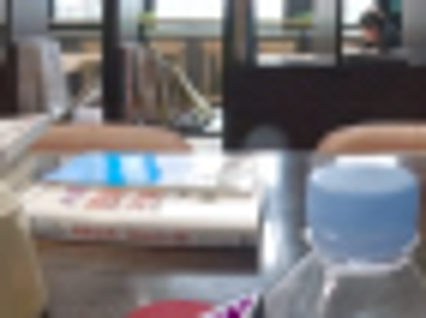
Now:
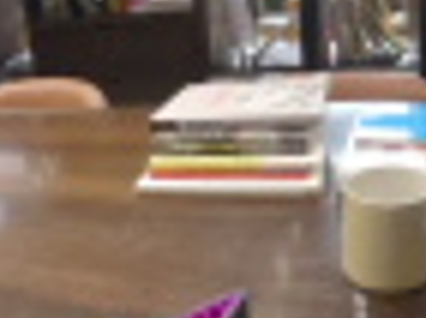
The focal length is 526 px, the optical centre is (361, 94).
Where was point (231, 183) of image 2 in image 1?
out of view
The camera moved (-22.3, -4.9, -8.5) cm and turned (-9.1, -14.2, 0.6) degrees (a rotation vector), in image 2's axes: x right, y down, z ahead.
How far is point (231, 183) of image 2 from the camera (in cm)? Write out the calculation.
Same point in image 1: out of view, so can't triangulate
Estimated depth ≈ 62.5 cm
